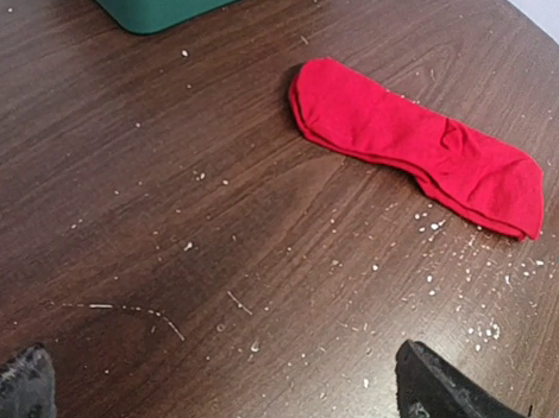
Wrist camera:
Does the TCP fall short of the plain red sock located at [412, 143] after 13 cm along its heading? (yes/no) yes
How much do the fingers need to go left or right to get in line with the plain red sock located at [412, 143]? 13.5 cm to the right
